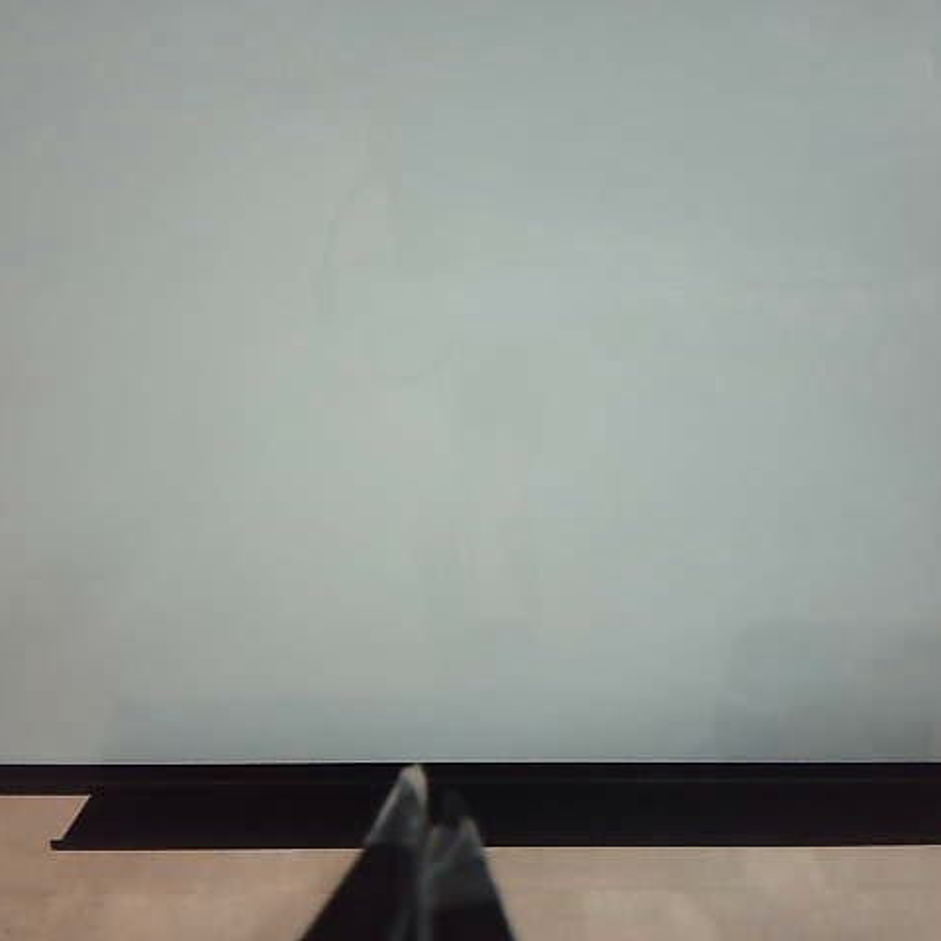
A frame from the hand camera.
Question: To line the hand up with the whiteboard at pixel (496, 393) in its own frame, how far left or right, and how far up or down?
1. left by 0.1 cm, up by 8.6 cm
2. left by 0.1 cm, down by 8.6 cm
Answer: 2

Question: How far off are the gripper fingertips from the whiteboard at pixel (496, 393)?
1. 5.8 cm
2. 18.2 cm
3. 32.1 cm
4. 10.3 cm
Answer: 3

